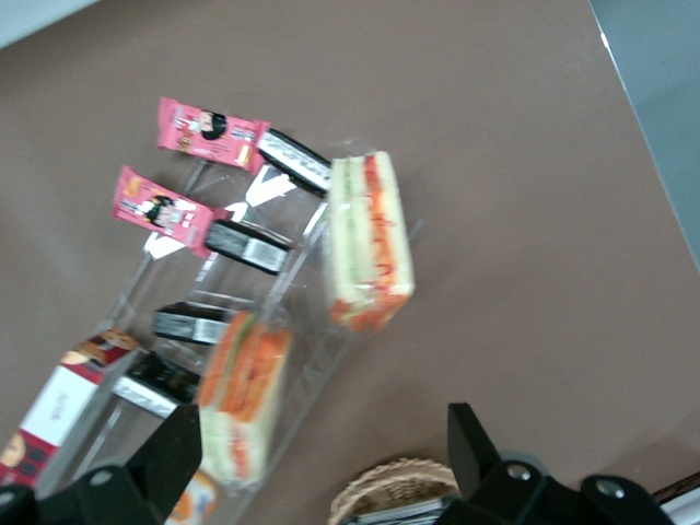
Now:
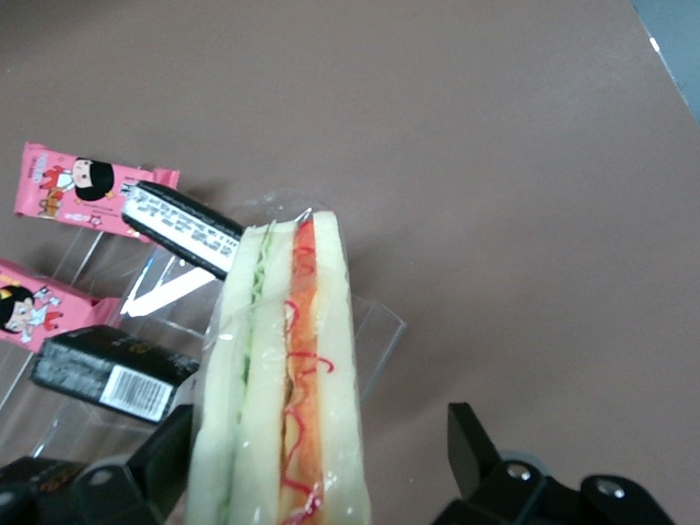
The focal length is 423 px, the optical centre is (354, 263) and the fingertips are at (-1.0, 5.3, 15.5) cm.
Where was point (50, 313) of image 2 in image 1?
[185, 215]
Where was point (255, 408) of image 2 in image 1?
[360, 238]
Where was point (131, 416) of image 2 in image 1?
[259, 268]
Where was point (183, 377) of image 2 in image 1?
[289, 247]
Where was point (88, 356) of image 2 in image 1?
[236, 232]
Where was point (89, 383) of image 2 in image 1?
[237, 247]
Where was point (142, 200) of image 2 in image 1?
[270, 140]
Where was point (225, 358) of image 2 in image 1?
[341, 218]
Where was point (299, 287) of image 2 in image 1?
[371, 189]
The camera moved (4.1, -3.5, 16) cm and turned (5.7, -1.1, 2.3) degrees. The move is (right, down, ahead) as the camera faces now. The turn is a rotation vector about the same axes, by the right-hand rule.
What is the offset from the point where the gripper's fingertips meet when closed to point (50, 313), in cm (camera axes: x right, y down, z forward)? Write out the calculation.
Match in image 1: (185, 215)
Lens distortion: small
With the camera's turn undone = (185, 215) rotated by (-5.7, 1.1, -2.3) degrees = (194, 264)
Shift in x = 194 − 50 = 144 px
Pixels from centre = 194 − 354 = -160 px
Depth = (focal length × move right − pixels from centre × move ahead) ÷ shift = (423 × 4.1 − (-160) × 16) ÷ 144 = (1734.3 − (-2560)) ÷ 144 = 4294.3 ÷ 144 = 29.8 cm
Right of the camera ≈ -21.7 cm
Down from the camera ≈ 3.6 cm
Offset = (right, down, depth) − fingertips = (-21.7, 3.6, 29.8) − (-1.0, 5.3, 15.5) = (-20.7, -1.7, 14.3) cm
Between the fingers? no
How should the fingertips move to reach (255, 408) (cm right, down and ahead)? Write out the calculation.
Match in image 1: (360, 238)
Lens distortion: small
With the camera's turn undone = (360, 238) rotated by (-5.7, 1.1, -2.3) degrees = (368, 280)
Shift in y = 280 − 408 = -128 px
Pixels from centre = 280 − 263 = 17 px
Depth = (focal length × move down − pixels from centre × move ahead) ÷ shift = (423 × (-3.5) − 17 × 16) ÷ (-128) = (-1480.5 − 272) ÷ (-128) = -1752.5 ÷ (-128) = 13.7 cm
Right of the camera = (x − centre x) × depth ÷ focal length = (255 − 354) × 13.7 ÷ 423 = -3.2 cm
Down from the camera = (y − centre y) × depth ÷ focal length = (408 − 263) × 13.7 ÷ 423 = 4.7 cm
Offset = (right, down, depth) − fingertips = (-3.2, 4.7, 13.7) − (-1.0, 5.3, 15.5) = (-2.2, -0.6, -1.8) cm
Between the fingers? maybe
